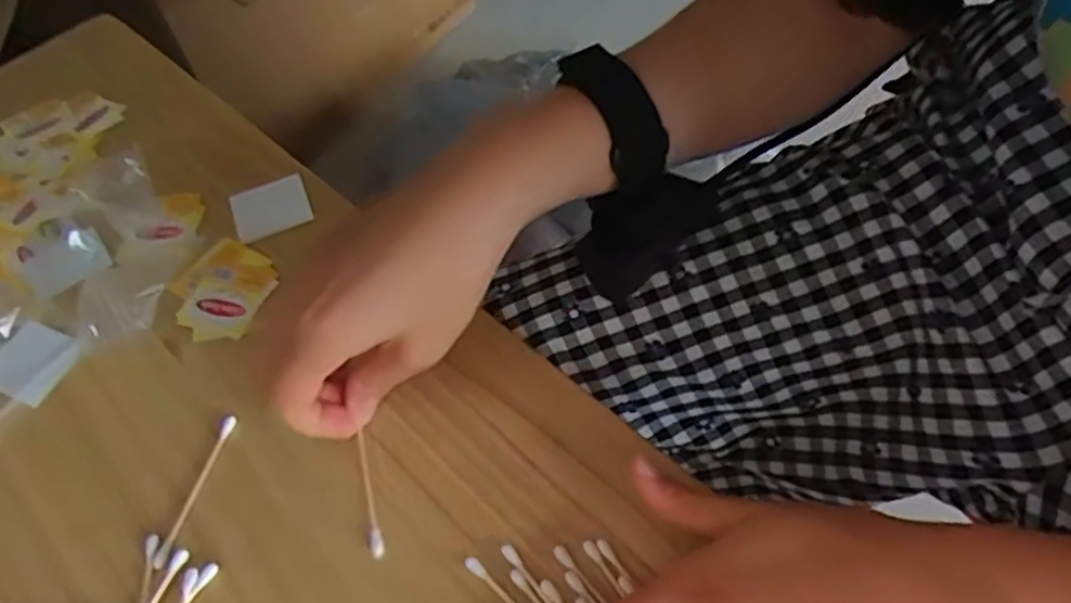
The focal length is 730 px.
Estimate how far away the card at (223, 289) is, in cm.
39.5
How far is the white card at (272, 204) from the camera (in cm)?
43.7
